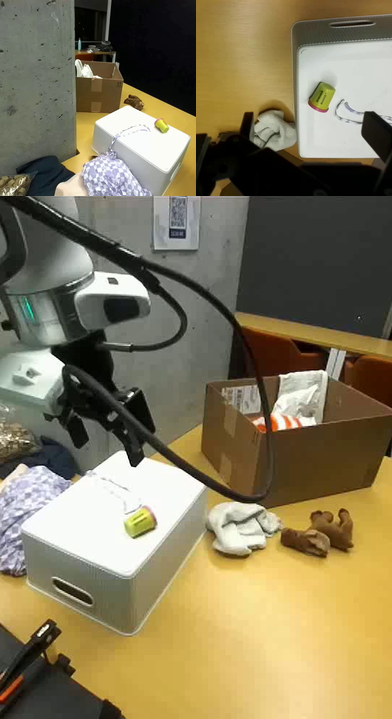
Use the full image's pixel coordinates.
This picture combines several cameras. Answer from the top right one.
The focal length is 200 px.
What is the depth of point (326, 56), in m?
0.43
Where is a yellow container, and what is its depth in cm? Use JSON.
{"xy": [322, 96], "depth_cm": 45.3}
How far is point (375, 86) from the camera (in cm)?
46.0
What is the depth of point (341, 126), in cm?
53.2
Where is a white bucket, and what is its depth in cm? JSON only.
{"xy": [361, 68], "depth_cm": 43.8}
